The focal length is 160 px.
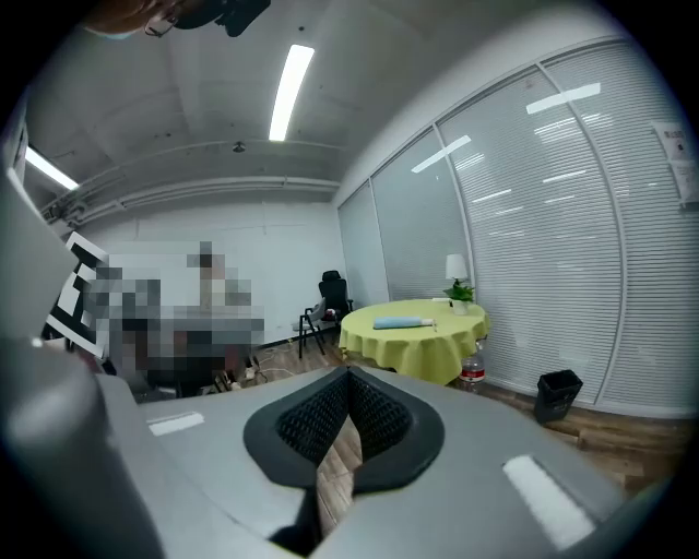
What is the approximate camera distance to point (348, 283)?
305.9cm

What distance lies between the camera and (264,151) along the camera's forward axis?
82.91 inches

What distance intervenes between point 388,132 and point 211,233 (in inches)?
121.18

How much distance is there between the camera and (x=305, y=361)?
2.008 meters

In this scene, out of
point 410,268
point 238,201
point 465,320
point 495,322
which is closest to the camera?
point 465,320

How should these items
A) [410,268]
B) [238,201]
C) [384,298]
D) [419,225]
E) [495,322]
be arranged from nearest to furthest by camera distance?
[495,322], [419,225], [410,268], [384,298], [238,201]

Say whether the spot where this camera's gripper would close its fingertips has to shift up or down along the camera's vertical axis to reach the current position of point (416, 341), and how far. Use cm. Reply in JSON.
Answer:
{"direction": "down", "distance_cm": 21.6}

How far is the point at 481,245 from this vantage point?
107.0cm

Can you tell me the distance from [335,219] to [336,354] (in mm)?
2484

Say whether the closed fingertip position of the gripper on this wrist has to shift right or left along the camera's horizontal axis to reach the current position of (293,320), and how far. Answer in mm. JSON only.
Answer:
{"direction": "left", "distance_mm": 1015}

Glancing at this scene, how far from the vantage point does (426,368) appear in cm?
67.1

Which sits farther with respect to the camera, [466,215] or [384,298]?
[384,298]

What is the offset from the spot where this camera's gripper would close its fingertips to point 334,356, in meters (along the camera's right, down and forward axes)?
(-0.197, 0.946, 1.950)

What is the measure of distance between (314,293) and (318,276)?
31.6cm

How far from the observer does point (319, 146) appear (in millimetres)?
2474

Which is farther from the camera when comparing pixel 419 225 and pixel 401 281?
pixel 401 281

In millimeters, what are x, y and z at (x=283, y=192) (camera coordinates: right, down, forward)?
(-1278, -1686, 2818)

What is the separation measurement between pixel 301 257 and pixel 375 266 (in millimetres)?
1403

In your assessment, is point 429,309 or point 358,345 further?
point 429,309

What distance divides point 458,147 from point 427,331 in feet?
4.896

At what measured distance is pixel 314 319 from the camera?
2156 millimetres

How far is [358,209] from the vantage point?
8.013 feet

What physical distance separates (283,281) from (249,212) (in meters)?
1.391

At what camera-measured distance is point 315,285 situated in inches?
118.79

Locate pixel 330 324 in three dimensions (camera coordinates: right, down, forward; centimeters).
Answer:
(-37.5, 83.6, 304.7)

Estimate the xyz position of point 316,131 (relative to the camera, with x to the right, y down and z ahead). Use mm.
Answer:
(-586, -2569, 2240)

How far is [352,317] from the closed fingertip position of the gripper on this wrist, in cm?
118.5
